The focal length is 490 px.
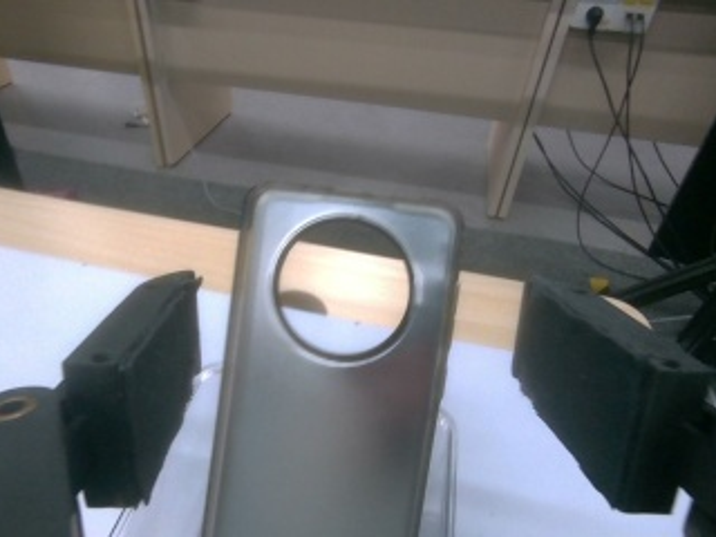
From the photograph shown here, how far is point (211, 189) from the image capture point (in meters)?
1.672

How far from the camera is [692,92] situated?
52.07 inches

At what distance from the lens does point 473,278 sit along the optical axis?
37.0cm

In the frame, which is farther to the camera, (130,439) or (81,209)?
(81,209)

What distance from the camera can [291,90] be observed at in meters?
1.528

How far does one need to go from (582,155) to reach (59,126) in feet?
7.103

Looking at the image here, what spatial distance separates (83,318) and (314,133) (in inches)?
74.73

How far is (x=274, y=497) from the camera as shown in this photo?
171 mm

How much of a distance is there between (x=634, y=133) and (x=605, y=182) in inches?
19.61

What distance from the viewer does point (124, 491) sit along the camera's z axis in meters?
0.068

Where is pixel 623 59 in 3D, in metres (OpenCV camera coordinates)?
(0.675, -0.537, 1.307)

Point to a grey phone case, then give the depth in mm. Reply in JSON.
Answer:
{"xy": [332, 403], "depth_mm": 174}

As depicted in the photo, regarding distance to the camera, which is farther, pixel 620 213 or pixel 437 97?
pixel 620 213

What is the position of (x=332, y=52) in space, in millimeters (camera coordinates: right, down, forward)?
(-78, -640, 1437)

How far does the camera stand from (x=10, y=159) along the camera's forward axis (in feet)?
4.109

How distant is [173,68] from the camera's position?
152.6 cm

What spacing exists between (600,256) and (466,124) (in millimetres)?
1007

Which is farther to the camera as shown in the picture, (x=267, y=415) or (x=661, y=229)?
(x=661, y=229)
